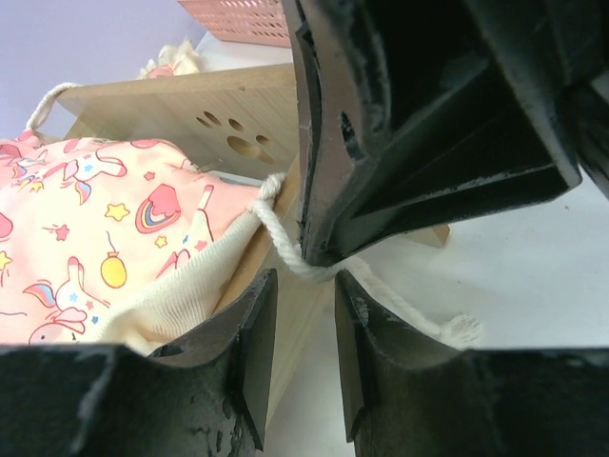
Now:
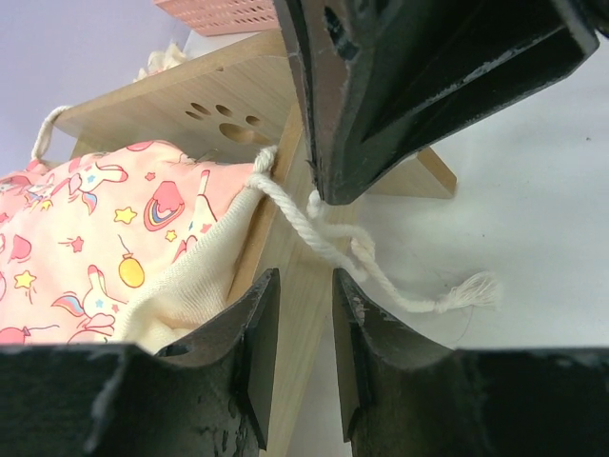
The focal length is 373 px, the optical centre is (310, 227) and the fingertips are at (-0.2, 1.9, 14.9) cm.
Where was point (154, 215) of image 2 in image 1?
[147, 217]
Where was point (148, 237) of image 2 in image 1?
[138, 239]
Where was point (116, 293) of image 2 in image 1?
[93, 290]
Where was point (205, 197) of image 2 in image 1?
[204, 213]
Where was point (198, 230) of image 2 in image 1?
[192, 246]
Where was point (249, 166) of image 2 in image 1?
[255, 190]
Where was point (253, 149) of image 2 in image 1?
[257, 164]
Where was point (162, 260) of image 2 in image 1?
[148, 265]
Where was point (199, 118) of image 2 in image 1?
[208, 126]
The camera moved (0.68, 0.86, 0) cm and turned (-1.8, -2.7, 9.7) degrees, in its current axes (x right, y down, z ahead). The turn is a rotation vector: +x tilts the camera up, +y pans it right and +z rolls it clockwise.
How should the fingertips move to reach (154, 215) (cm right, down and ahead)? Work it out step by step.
In image 1: (147, 217)
Lens distortion: small
Without the rotation = (147, 217) rotated by (1.8, 2.7, -9.7) degrees = (167, 231)
Parallax in y = 231 − 215 = 16 px
Pixels from centre = 231 − 227 = 4 px
Depth = (focal length × move down − pixels from centre × move ahead) ÷ parallax = (373 × 0.86 − 4 × 0) ÷ 16 = (320.78 − 0) ÷ 16 = 320.78 ÷ 16 = 20.0 cm
Right of the camera = (x − centre x) × depth ÷ focal length = (154 − 310) × 20.0 ÷ 373 = -8.4 cm
Down from the camera = (y − centre y) × depth ÷ focal length = (215 − 227) × 20.0 ÷ 373 = -0.6 cm
Offset = (right, down, depth) − fingertips = (-8.4, -0.6, 20.0) − (-0.2, 1.9, 14.9) = (-8.2, -2.5, 5.1) cm
Between the fingers? no
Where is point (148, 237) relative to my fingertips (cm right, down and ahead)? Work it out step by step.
In image 1: (138, 239)
Lens distortion: small
Without the rotation = (138, 239) rotated by (1.8, 2.7, -9.7) degrees = (162, 254)
Parallax in y = 254 − 237 = 17 px
Pixels from centre = 254 − 227 = 27 px
Depth = (focal length × move down − pixels from centre × move ahead) ÷ parallax = (373 × 0.86 − 27 × 0) ÷ 17 = (320.78 − 0) ÷ 17 = 320.78 ÷ 17 = 18.9 cm
Right of the camera = (x − centre x) × depth ÷ focal length = (148 − 310) × 18.9 ÷ 373 = -8.2 cm
Down from the camera = (y − centre y) × depth ÷ focal length = (237 − 227) × 18.9 ÷ 373 = 0.5 cm
Offset = (right, down, depth) − fingertips = (-8.2, 0.5, 18.9) − (-0.2, 1.9, 14.9) = (-8.0, -1.4, 4.0) cm
Between the fingers? no
